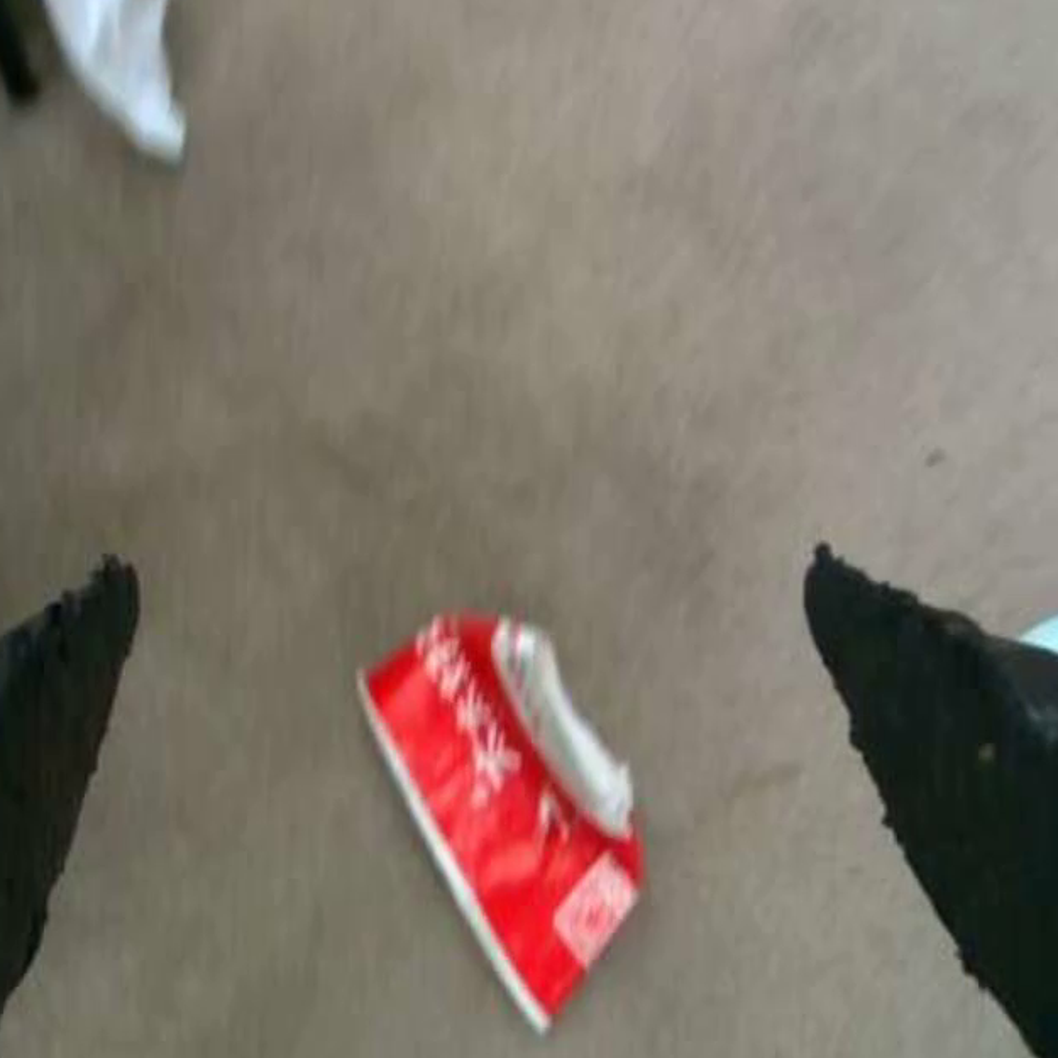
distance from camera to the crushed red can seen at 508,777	42.1cm.
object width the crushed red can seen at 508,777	9.6cm.
